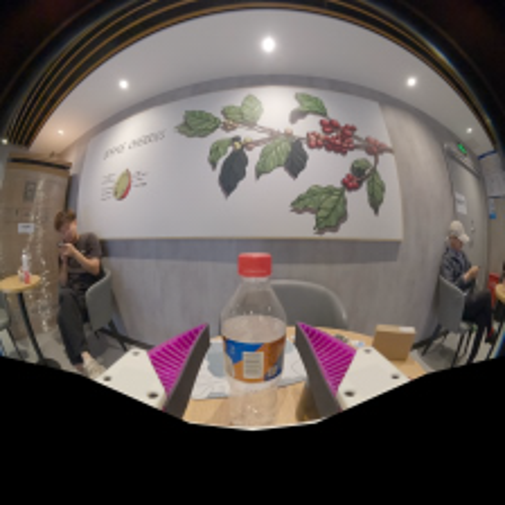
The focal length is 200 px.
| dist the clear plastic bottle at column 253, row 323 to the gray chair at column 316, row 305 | 982 millimetres. |
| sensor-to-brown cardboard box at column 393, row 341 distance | 305 millimetres. |
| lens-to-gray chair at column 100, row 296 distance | 1110 millimetres. |
